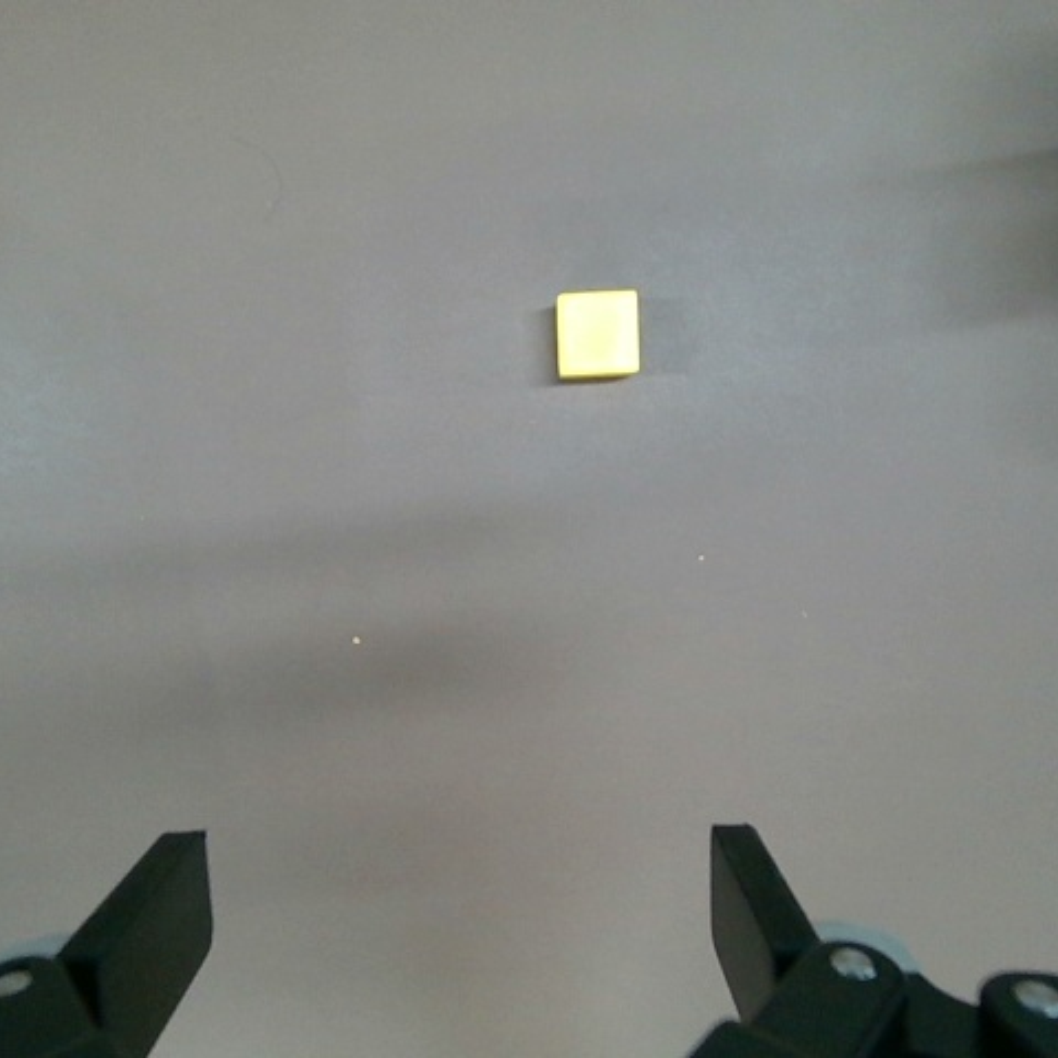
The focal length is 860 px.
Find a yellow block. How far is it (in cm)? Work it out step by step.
Position in the image: (596, 320)
Edge pixels: (596, 291), (600, 377)
Size in pixels = sqrt((600 - 596)**2 + (377 - 291)**2) = 86 px
Physical size ~ 5.3 cm
Depth = focal length * physical size / size in pixels = 860 * 5.3 / 86 = 53.0 cm
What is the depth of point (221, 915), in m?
0.630
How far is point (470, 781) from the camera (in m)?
0.610
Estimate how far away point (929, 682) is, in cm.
58.7
